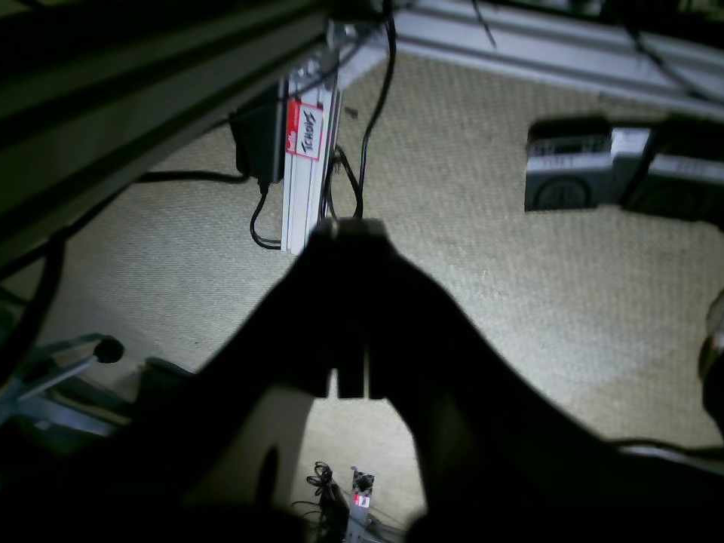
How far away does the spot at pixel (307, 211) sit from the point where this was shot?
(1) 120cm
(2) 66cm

2

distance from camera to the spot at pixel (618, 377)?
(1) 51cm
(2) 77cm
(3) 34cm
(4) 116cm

2

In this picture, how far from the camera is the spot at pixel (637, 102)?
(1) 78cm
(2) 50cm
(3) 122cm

2

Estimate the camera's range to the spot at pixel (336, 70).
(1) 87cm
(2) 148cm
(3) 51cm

3

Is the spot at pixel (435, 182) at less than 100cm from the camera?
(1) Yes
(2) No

1

